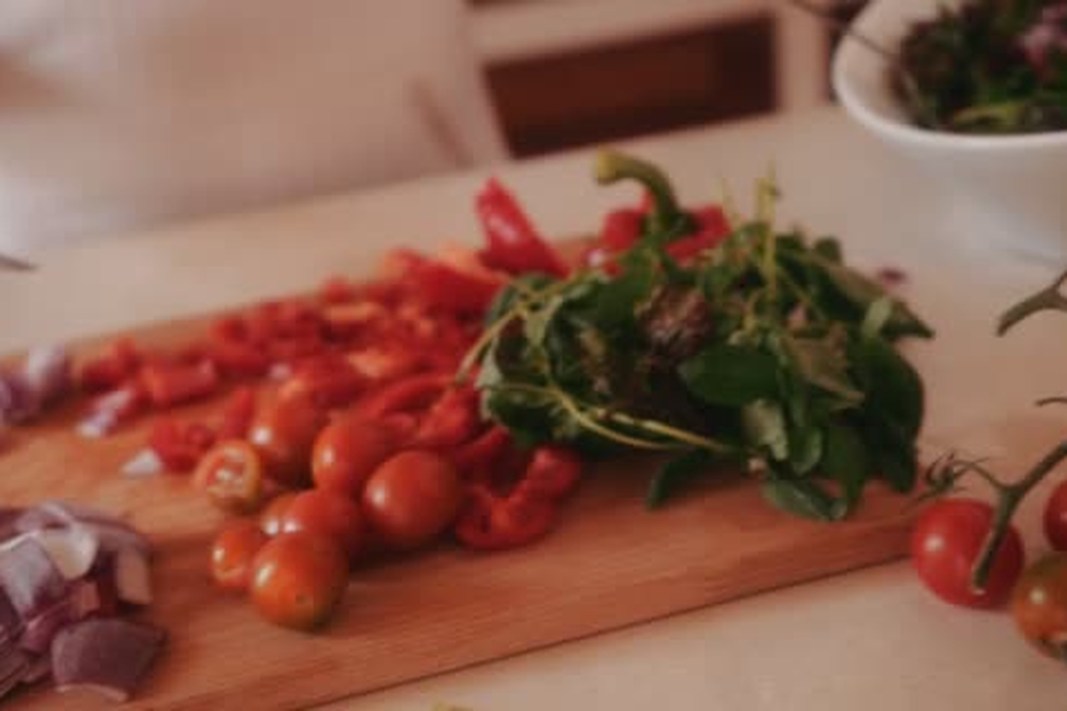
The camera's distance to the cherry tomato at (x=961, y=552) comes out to 0.53 m.
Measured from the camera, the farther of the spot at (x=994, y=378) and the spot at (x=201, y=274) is the spot at (x=201, y=274).
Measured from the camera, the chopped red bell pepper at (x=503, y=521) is 0.58 m away.
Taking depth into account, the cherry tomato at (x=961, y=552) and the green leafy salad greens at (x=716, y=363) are 0.09 m apart.
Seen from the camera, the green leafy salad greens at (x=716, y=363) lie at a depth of 0.56 m.
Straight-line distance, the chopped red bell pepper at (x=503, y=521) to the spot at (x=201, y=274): 0.26 m.
